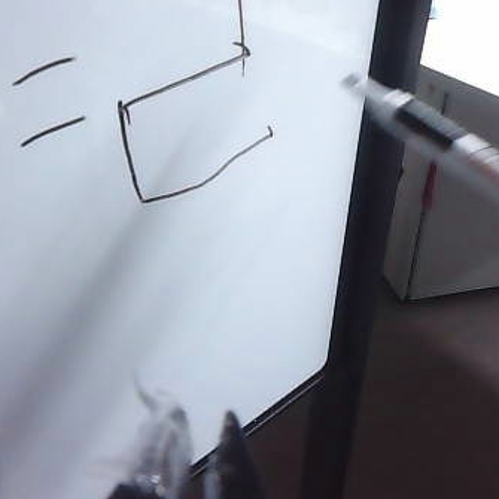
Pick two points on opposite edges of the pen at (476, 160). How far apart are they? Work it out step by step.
True size ≈ 1.6 cm
Edges: (466, 178), (487, 144)
Size in pixels = sqrt((487 - 466)^2 + (178 - 144)^2) = 40 px
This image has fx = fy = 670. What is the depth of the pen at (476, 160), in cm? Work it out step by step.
Depth = focal length * true size / size in pixels = 670 * 1.6 / 40 = 26.8 cm
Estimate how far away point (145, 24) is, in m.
0.304
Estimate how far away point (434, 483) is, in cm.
124.3
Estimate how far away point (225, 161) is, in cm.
38.0
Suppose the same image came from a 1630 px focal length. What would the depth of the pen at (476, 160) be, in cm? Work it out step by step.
Depth = focal length * true size / size in pixels = 1630 * 1.6 / 40 = 65.2 cm
